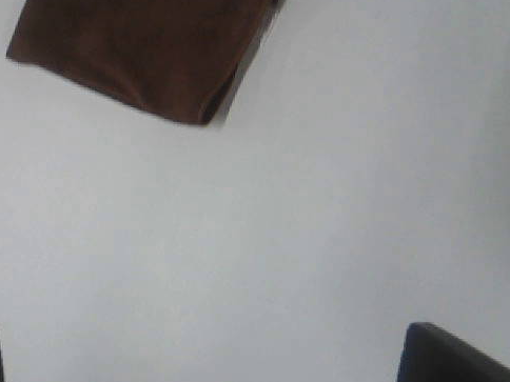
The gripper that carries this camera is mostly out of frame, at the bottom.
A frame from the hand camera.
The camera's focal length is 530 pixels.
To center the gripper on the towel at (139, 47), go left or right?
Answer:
Left.
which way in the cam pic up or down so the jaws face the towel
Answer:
Up.
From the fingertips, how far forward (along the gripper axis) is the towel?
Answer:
29.3 cm.
